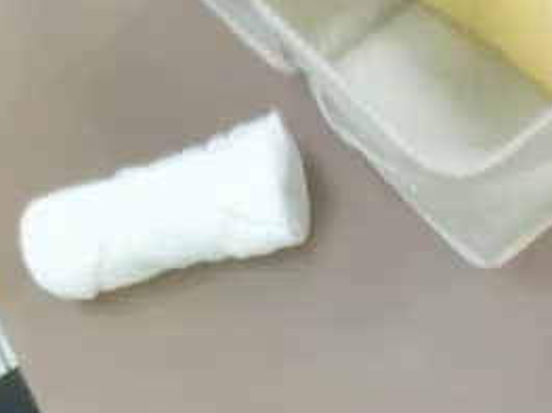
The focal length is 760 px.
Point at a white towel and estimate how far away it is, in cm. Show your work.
Position in the image: (225, 198)
Opposite edges: (147, 167), (183, 268)
Size in the image = sqrt((183 - 147)^2 + (268 - 167)^2) = 107 px
Real size: about 7.6 cm
Distance from the camera = focal length * real size / size in the image = 760 * 7.6 / 107 = 54.0 cm
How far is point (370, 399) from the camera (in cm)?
50.7
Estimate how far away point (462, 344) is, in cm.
49.4
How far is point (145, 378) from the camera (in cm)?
56.8
